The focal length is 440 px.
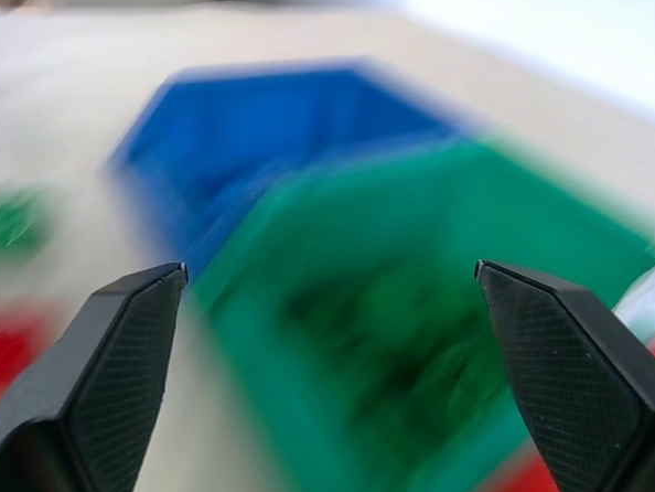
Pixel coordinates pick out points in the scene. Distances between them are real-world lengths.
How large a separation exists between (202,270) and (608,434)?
149mm

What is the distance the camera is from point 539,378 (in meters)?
0.078

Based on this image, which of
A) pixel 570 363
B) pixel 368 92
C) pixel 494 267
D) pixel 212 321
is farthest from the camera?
pixel 368 92

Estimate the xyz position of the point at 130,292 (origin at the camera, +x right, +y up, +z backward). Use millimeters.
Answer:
(-34, -8, -74)

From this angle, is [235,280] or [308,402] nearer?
[308,402]

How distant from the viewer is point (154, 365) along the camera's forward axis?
0.264ft

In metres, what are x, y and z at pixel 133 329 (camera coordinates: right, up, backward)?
(-0.032, -0.014, -0.071)

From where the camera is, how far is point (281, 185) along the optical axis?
17.5 cm

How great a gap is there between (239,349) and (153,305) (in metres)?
0.089

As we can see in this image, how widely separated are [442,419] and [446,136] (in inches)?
6.00

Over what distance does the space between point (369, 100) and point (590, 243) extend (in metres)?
0.166

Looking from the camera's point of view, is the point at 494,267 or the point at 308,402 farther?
the point at 308,402

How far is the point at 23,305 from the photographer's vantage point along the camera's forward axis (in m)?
0.206

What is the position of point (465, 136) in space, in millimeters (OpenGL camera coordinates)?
(75, 60, -238)

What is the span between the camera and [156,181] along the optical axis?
0.223 meters

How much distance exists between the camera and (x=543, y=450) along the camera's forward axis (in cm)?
7.7

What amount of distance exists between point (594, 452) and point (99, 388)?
71mm

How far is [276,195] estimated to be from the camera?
172 millimetres

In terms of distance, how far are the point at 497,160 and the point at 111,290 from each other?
0.206 meters

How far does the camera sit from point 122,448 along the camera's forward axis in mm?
66

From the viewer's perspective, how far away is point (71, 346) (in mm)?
61

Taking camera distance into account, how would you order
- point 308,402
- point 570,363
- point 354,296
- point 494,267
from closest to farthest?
point 570,363 → point 494,267 → point 308,402 → point 354,296

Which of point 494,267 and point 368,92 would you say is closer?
point 494,267
